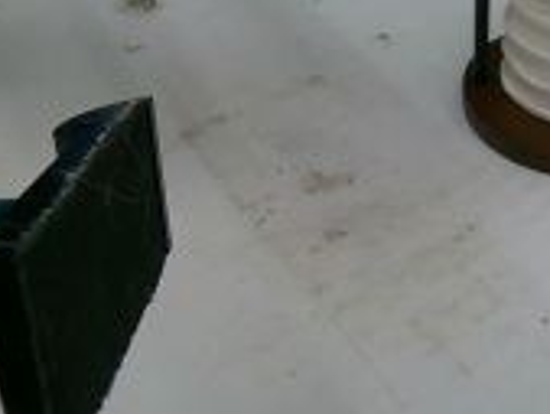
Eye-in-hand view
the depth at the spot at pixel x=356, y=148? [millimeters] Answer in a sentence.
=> In camera coordinates, the spot at pixel x=356, y=148 has a depth of 303 mm.
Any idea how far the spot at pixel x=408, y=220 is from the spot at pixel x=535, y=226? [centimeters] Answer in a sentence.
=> Taking depth into account, the spot at pixel x=408, y=220 and the spot at pixel x=535, y=226 are 4.7 cm apart.
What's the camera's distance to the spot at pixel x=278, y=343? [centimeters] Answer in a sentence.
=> The spot at pixel x=278, y=343 lies at roughly 23.7 cm from the camera.
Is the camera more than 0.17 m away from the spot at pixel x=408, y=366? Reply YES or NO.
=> YES.
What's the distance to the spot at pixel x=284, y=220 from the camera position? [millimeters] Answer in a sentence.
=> The spot at pixel x=284, y=220 lies at roughly 279 mm from the camera.
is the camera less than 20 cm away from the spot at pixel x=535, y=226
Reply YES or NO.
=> NO.
